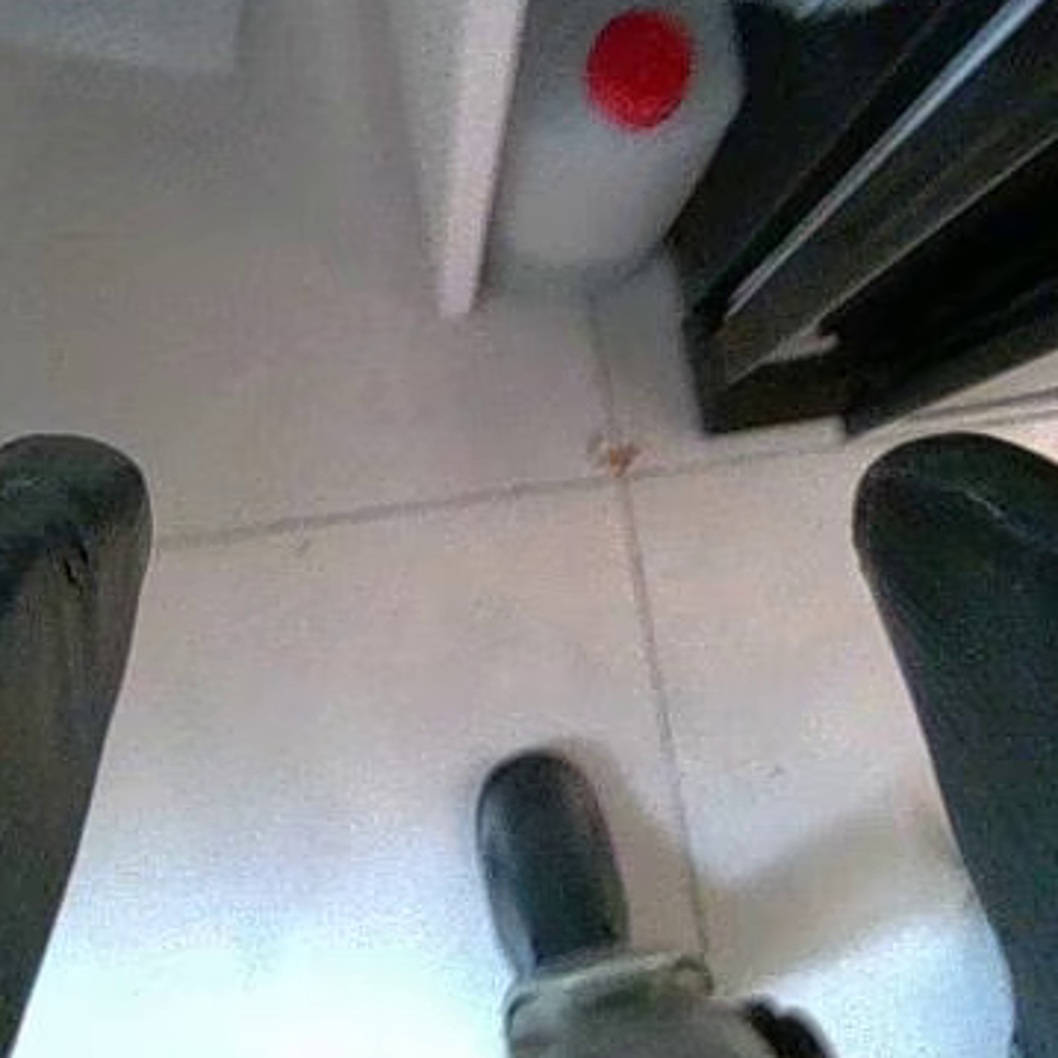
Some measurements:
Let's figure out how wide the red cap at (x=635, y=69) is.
The width of the red cap at (x=635, y=69) is 41 millimeters.
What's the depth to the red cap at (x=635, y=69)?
The photo places the red cap at (x=635, y=69) at a depth of 471 millimeters.
